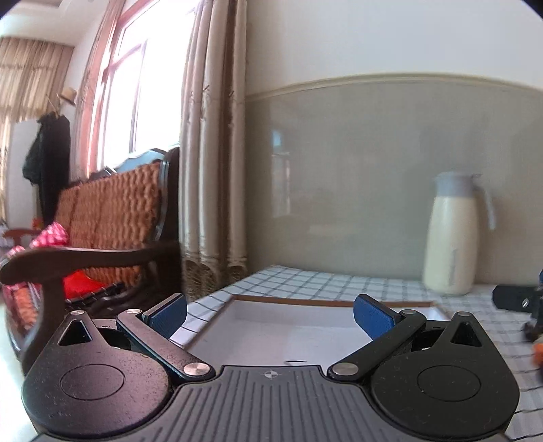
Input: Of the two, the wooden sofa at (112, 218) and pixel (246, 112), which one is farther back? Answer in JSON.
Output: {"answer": "wooden sofa at (112, 218)"}
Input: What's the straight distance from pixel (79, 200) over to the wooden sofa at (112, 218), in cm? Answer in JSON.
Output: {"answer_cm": 59.5}
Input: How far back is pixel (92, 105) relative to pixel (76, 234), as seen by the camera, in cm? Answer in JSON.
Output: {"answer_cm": 24.1}
